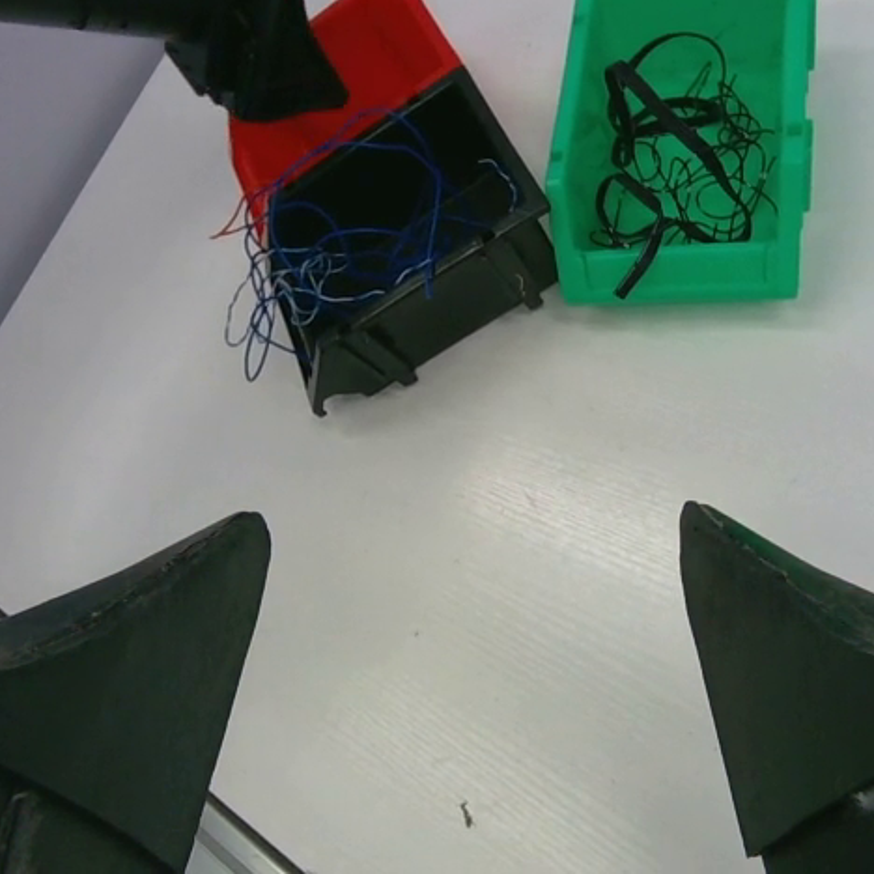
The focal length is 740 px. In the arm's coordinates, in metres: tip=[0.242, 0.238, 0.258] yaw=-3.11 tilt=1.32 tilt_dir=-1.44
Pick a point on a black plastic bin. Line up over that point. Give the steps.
Black plastic bin: pixel (499, 266)
Spot straight below the gripper: (675, 663)
Error right in the picture ~ -0.062 m
Error up in the picture ~ 0.205 m
Picture right, in the arm's axes = (cos(yaw), sin(yaw)) = (cos(-3.11), sin(-3.11)) = (-1.000, -0.032)
Picture up, in the arm's axes = (-sin(yaw), cos(yaw)) = (0.032, -1.000)
Move = error right * picture right + error up * picture up = -0.062 * (-1.000, -0.032) + 0.205 * (0.032, -1.000) = (0.069, -0.203) m
Goal = tip + move = (0.242, 0.238) + (0.069, -0.203) = (0.311, 0.035) m
Length of the move = sqrt(0.069**2 + (-0.203)**2) = 0.214 m
Already lined up (within 0.02 m)? 0.214 >= 0.02, so no
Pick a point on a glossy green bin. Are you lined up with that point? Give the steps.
Glossy green bin: pixel (761, 19)
Spot straight below the gripper: (675, 663)
Error right in the picture ~ 0.094 m
Error up in the picture ~ 0.324 m
Picture right, in the arm's axes = (cos(yaw), sin(yaw)) = (cos(-3.11), sin(-3.11)) = (-1.000, -0.032)
Picture up, in the arm's axes = (-sin(yaw), cos(yaw)) = (0.032, -1.000)
Move = error right * picture right + error up * picture up = 0.094 * (-1.000, -0.032) + 0.324 * (0.032, -1.000) = (-0.084, -0.327) m
Goal = tip + move = (0.242, 0.238) + (-0.084, -0.327) = (0.158, -0.089) m
Length of the move = sqrt((-0.084)**2 + (-0.327)**2) = 0.338 m
Lined up (within 0.02 m)? 0.338 >= 0.02, so no
